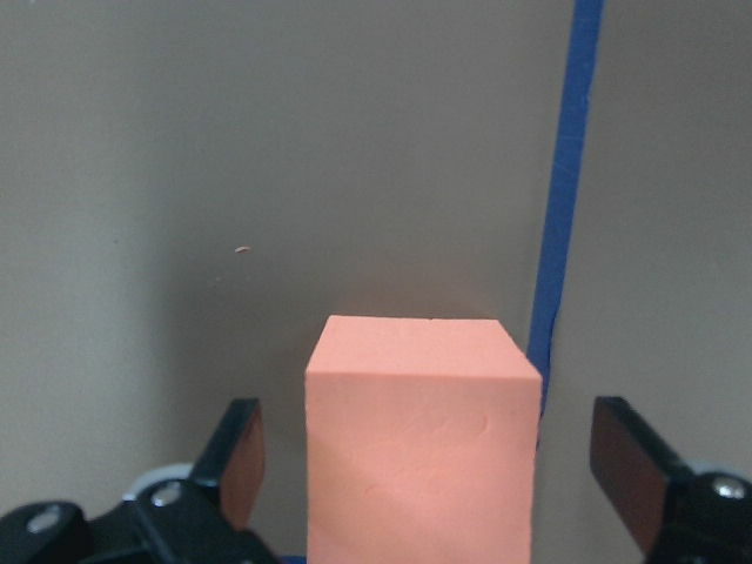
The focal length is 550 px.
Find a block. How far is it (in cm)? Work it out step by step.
Location: (424, 405)
Edge pixels: (308, 440), (536, 440)
Size in pixels = 536 - 308 = 228 px
Real size ~ 6.1 cm
Distance from the camera = focal length * real size / size in pixels = 550 * 6.1 / 228 = 14.7 cm
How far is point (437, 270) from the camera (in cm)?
20.0
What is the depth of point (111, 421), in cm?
21.1
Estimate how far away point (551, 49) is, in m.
0.185
